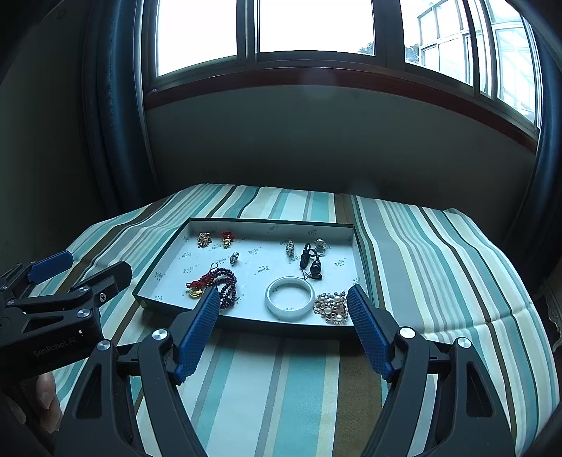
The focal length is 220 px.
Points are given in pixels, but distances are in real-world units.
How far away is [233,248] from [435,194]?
2.789 ft

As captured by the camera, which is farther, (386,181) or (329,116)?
(386,181)

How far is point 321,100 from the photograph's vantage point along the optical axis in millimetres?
649

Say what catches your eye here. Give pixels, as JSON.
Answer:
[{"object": "shallow white-lined jewelry tray", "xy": [245, 318]}, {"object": "white bangle", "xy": [289, 297]}]

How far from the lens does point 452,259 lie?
0.338m

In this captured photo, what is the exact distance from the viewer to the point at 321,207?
52.5 cm

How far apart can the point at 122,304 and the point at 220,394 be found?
0.750 ft

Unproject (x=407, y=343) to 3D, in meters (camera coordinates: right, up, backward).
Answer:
(0.048, -0.042, -0.065)

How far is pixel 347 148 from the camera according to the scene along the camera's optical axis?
2.414ft

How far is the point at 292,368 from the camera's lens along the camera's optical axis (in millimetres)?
213

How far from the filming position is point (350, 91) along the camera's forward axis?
60.9 centimetres

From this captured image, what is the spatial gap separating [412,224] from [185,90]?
0.964 m

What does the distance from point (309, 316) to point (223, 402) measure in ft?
0.515

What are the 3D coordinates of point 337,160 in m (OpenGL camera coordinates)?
(0.210, 0.286, -0.770)

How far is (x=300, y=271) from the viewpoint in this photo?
34.0 cm

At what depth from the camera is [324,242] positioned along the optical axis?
0.379 m

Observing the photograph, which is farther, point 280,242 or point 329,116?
point 329,116

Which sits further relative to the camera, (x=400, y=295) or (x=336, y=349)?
(x=400, y=295)
